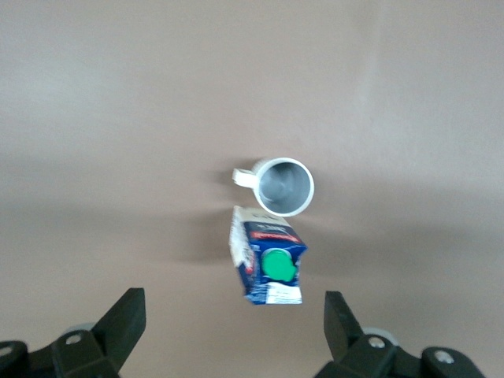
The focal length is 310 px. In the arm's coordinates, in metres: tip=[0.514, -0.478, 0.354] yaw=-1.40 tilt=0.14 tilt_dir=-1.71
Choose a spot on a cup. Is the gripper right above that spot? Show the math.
Cup: pixel (280, 183)
Spot straight below the gripper: (221, 203)
Offset right in the picture ≈ 0.101 m
Offset up in the picture ≈ 0.031 m
Picture right, in the arm's axes = (cos(yaw), sin(yaw)) = (cos(-1.40), sin(-1.40)) = (0.170, -0.985)
Picture up, in the arm's axes = (-sin(yaw), cos(yaw)) = (0.985, 0.170)
Move = offset right × picture right + offset up × picture up = 0.101 × (0.170, -0.985) + 0.031 × (0.985, 0.170) = (0.048, -0.094) m
Goal = tip + move = (0.514, -0.478) + (0.048, -0.094) = (0.562, -0.572) m
Length of the move = √(0.048² + (-0.094)²) = 0.106 m
Lined up (within 0.02 m)? 0.106 ≥ 0.02, so no
